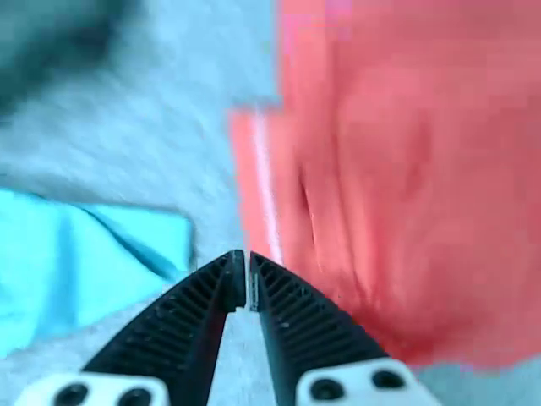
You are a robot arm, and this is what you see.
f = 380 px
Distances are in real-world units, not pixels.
I'd like to know the distance between the point at (x=395, y=368) and the point at (x=357, y=111). Roughly is fine. about 12 cm
Compare the depth of the point at (x=147, y=67) and the point at (x=395, y=368); which is closer to the camera? the point at (x=395, y=368)
distance from camera to the point at (x=430, y=277)? Roughly is fine. about 19 cm
Estimate the real-world distance between the point at (x=430, y=277) and the point at (x=204, y=128). Roughly is fine. about 13 cm
Which lies at the greater depth: the point at (x=357, y=111) or the point at (x=27, y=27)? the point at (x=357, y=111)
Could you check if the point at (x=99, y=304) is closer to the camera than 40 cm? Write 1 for yes and 0 for no. 1
Please give distance of the point at (x=27, y=27) from the point at (x=99, y=304). Roughly is fine. about 12 cm
What is the distance between the camera and the point at (x=204, y=128)? Roughly is fine. about 18 cm
